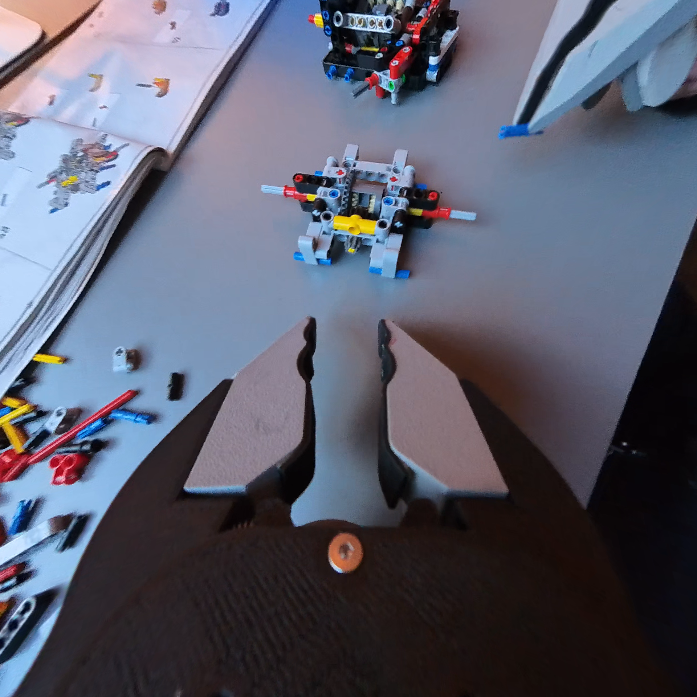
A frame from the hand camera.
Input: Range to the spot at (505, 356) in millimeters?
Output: ~156 millimeters
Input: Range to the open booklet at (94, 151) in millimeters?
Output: ~219 millimeters
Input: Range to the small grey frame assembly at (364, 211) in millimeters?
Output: ~170 millimeters
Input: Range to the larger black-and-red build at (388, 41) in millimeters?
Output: ~210 millimeters
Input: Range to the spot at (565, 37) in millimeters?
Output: ~135 millimeters
